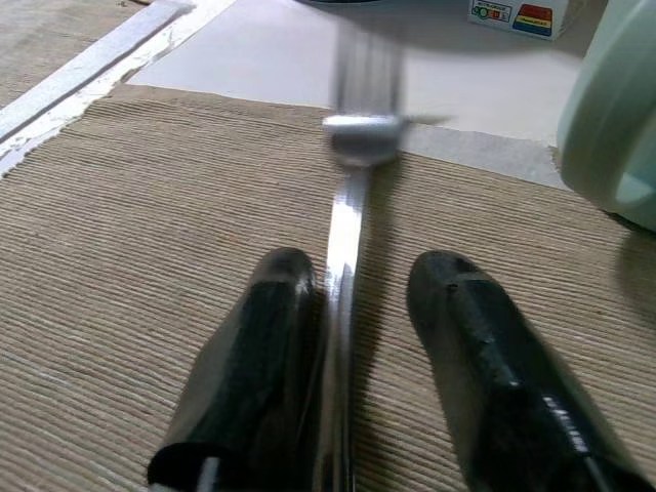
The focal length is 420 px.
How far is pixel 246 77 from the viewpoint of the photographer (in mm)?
191

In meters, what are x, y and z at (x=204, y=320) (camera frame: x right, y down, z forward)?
(-0.031, 0.020, 0.105)

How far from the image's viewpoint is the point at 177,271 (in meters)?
0.12

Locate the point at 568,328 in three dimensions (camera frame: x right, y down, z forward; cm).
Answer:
(5.7, 2.1, 9.6)

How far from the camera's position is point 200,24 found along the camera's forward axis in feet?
0.78

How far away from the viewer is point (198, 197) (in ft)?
0.45

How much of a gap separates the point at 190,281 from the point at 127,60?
0.522 ft

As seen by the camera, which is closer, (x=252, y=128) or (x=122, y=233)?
(x=122, y=233)

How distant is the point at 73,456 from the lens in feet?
0.28

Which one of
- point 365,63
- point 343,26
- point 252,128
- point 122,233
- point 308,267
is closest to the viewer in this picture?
point 308,267

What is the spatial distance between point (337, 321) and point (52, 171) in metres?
0.12

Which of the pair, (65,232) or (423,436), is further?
(65,232)

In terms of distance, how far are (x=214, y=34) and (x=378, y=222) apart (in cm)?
17.1

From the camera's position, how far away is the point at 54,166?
15.3 cm

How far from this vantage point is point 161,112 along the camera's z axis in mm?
173

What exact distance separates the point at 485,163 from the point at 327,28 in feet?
0.44

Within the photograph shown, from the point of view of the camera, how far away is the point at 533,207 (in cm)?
12.2

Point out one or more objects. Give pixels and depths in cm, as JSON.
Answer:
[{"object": "silver fork", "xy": [343, 219], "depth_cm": 12.4}]
